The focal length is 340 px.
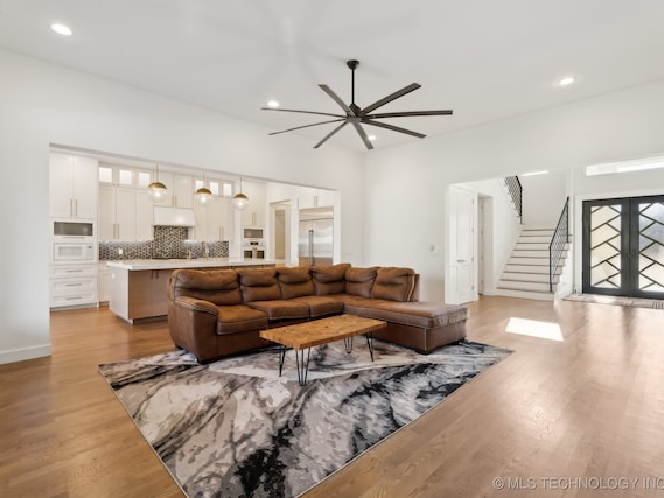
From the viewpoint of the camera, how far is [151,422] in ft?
7.61

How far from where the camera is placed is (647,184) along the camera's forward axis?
7.73 m

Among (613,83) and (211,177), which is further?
(211,177)

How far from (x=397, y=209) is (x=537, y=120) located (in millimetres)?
2740

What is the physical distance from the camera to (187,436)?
2.16m

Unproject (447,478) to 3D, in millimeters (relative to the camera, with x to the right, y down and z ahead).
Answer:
(601, 1195, 1770)

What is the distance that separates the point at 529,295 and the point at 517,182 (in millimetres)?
3846

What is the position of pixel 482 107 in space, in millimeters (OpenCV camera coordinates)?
(2179, -2042, 4929)

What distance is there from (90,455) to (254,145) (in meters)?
4.59

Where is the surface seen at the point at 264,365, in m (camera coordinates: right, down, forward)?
(-0.68, 1.17, 3.41)

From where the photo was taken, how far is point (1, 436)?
7.04ft

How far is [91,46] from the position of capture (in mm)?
3415

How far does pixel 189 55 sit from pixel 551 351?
202 inches

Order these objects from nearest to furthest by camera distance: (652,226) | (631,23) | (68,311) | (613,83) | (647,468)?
(647,468)
(631,23)
(613,83)
(68,311)
(652,226)

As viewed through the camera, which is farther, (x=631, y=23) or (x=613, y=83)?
(x=613, y=83)

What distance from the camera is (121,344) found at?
4.16 metres

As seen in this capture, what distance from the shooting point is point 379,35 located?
3218 mm

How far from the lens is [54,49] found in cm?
348

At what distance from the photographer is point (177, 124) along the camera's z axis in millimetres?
4669

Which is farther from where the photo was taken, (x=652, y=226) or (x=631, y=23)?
(x=652, y=226)

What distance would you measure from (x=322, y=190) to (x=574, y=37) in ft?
16.7

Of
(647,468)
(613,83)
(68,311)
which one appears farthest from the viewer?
(68,311)

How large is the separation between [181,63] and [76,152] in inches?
66.0
